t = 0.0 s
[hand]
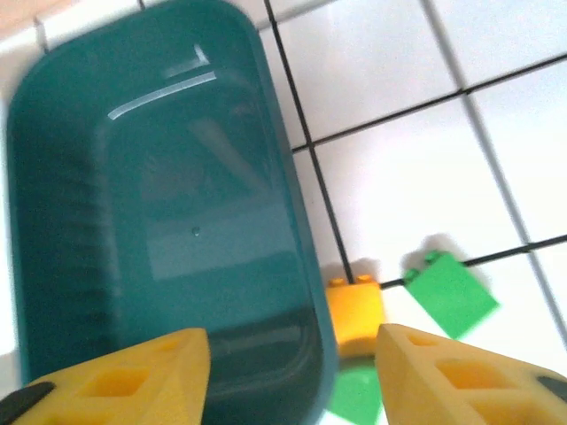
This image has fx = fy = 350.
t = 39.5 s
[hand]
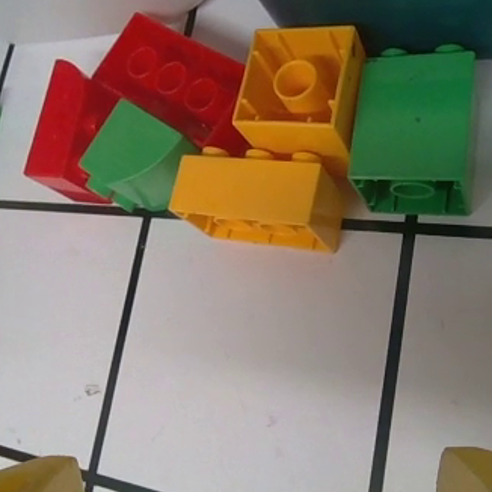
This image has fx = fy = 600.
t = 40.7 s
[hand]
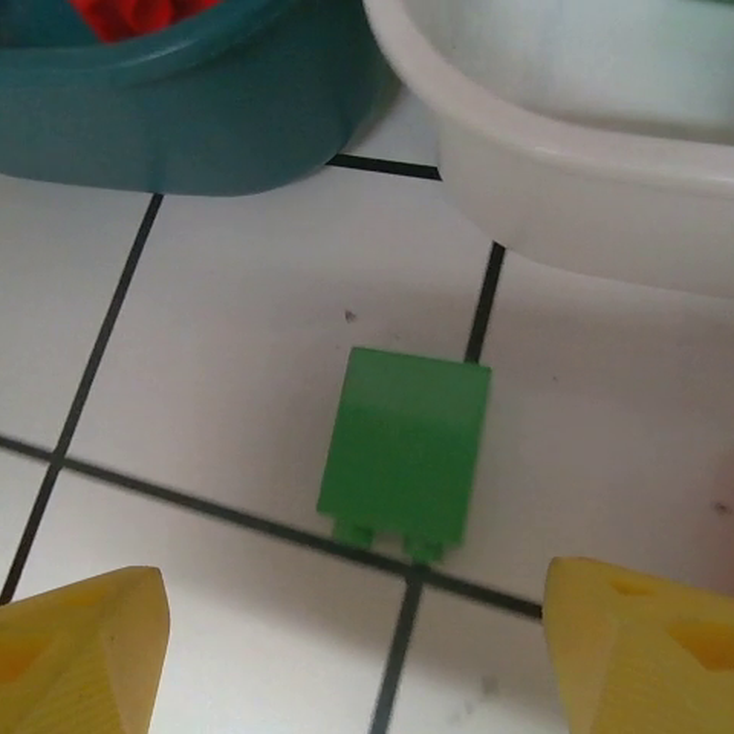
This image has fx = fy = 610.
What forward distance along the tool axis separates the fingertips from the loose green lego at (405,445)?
Approximately 4.0 centimeters
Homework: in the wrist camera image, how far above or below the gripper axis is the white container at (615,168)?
6.0 centimeters up
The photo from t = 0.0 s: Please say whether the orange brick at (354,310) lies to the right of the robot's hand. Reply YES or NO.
YES
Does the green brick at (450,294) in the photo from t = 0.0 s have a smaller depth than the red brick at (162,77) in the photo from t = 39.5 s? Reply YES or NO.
YES
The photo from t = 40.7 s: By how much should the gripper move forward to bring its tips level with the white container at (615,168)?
Approximately 2.1 centimeters
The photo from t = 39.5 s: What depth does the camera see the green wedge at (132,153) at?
Approximately 20.2 centimeters
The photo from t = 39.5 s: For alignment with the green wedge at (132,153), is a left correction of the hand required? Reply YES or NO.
YES
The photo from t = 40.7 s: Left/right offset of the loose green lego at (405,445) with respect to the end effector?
1.2 centimeters to the right
